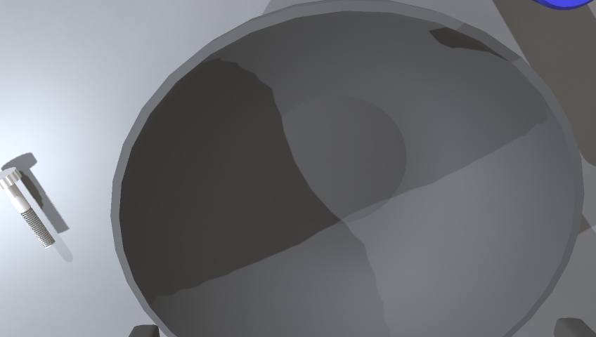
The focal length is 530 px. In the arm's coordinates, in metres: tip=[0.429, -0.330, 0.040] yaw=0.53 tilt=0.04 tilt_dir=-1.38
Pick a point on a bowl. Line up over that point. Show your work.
Bowl: pixel (348, 181)
Going straight down, the gripper lands at: (331, 150)
Offset right in the picture ~ 0.008 m
Offset up in the picture ~ -0.016 m
Picture right, in the arm's axes = (cos(yaw), sin(yaw)) = (cos(0.53), sin(0.53)) = (0.863, 0.506)
Picture up, in the arm's axes = (-sin(yaw), cos(yaw)) = (-0.506, 0.863)
Move = offset right * picture right + offset up * picture up = 0.008 * (0.863, 0.506) + (-0.016) * (-0.506, 0.863) = (0.015, -0.010) m
Goal = tip + move = (0.429, -0.330) + (0.015, -0.010) = (0.444, -0.340) m
Length of the move = sqrt(0.015**2 + (-0.010)**2) = 0.018 m
Lined up already (within 0.02 m)? 0.018 < 0.02, so yes
